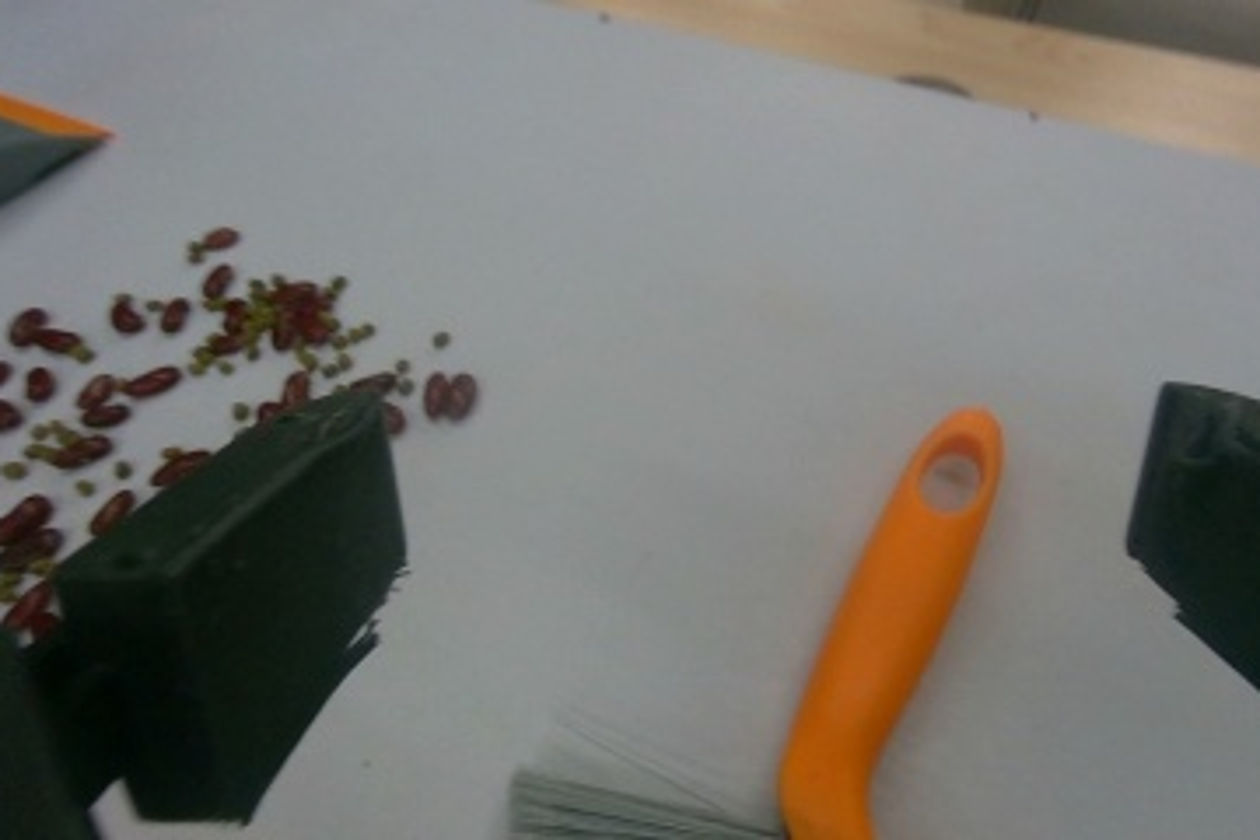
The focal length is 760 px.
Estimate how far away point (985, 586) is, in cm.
19.5
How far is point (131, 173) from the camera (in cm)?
31.5
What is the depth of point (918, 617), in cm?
17.6
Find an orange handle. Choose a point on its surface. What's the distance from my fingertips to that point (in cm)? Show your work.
Where the fingertips would meet: at (769, 463), depth ≈ 11.2 cm
Orange handle: at (908, 579), depth ≈ 18.0 cm
Ahead = object depth − fingertip depth = 18.0 − 11.2 = 6.8 cm
Right of the fingertips ≈ 3.8 cm
Down from the fingertips ≈ 3.1 cm
Total distance = √(ahead² + right² + down²) = √(6.8² + 3.8² + 3.1²) = 8.4 cm
